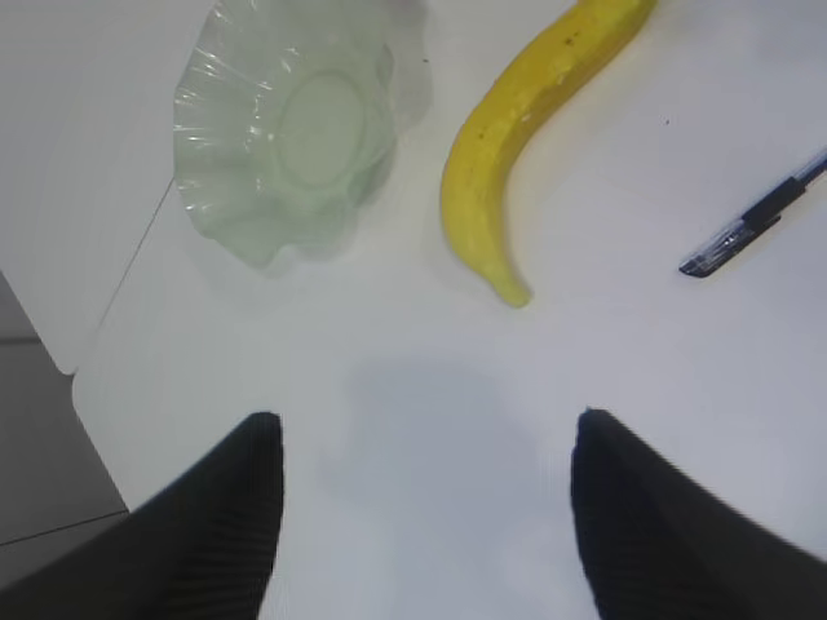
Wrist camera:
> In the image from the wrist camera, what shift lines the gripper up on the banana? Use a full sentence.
To aim the arm at the banana, jog it 9.1 cm right and 7.6 cm up.
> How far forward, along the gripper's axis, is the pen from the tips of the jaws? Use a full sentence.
Along the gripper's pointing direction, the pen lies ahead of the fingertips by 21.7 cm.
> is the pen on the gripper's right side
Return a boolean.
True
